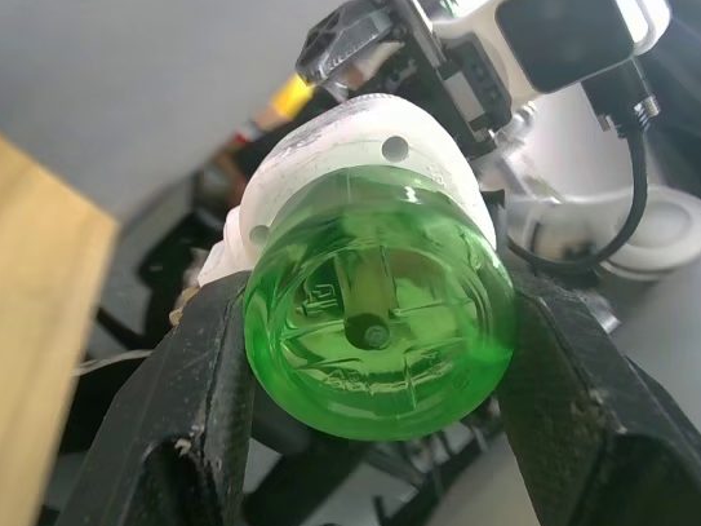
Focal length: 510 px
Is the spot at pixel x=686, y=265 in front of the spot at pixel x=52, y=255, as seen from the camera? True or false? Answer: True
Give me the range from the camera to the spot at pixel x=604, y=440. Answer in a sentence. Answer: The spot at pixel x=604, y=440 is at a depth of 0.063 m.
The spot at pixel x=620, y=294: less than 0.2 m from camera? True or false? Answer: False
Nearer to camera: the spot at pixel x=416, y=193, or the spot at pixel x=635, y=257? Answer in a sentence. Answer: When the spot at pixel x=416, y=193 and the spot at pixel x=635, y=257 are compared by distance to the camera, the closer is the spot at pixel x=416, y=193.
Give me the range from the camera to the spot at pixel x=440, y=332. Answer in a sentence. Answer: Judging by eye, the spot at pixel x=440, y=332 is 0.081 m from the camera.
